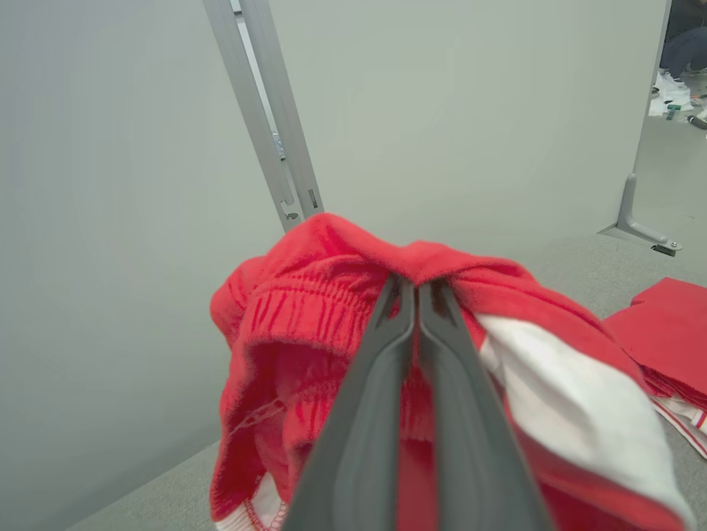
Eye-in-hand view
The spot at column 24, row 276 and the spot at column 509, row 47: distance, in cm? 85.9 centimeters
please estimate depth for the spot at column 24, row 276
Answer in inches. 19.4 inches
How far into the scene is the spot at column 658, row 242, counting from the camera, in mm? 987 millimeters
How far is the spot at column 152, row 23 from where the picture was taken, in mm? 434 millimeters
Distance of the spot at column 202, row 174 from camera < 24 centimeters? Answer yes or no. no
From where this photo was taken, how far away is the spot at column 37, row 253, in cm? 48.9 centimeters
